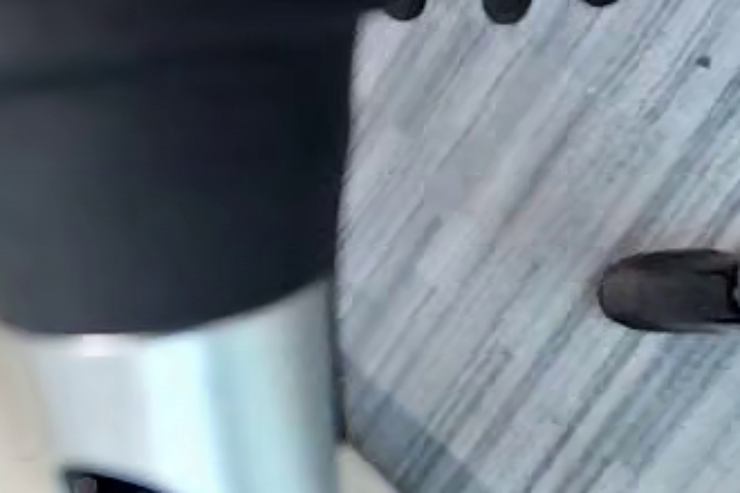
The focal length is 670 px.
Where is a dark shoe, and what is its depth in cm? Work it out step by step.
Position in the image: (655, 290)
Opposite edges: (669, 252), (669, 330)
Apparent size = 330 - 252 = 78 px
Actual size ≈ 6.0 cm
Distance from the camera = focal length · actual size / apparent size = 670 · 6.0 / 78 = 51.5 cm
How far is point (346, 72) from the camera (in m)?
0.06
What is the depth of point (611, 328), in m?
0.56
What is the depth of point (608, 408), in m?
0.55
